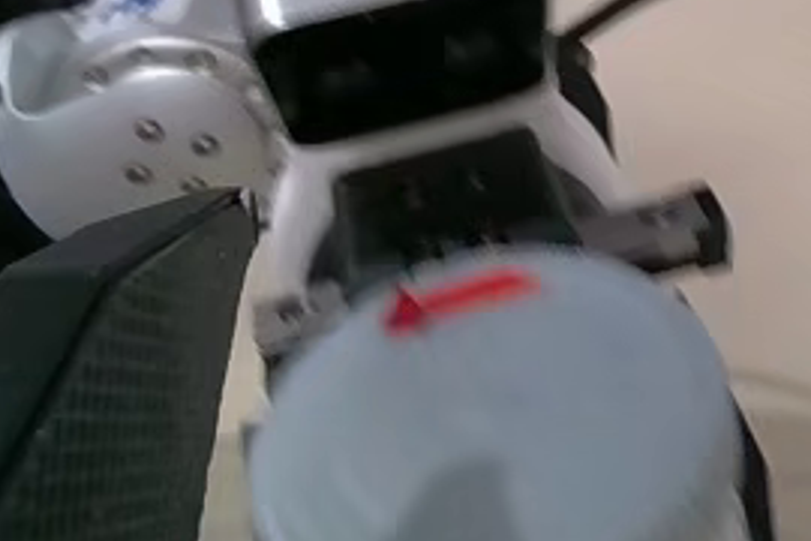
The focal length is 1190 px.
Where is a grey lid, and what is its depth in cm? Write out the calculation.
Position in the image: (485, 482)
Edge pixels: (254, 521), (732, 401)
Size in the image = sqrt((732 - 254)**2 + (521 - 401)**2) = 493 px
Real size ~ 4.8 cm
Depth = focal length * real size / size in the image = 1190 * 4.8 / 493 = 11.6 cm
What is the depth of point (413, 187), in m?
0.193
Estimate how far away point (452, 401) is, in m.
0.122
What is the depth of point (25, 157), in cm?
25.2
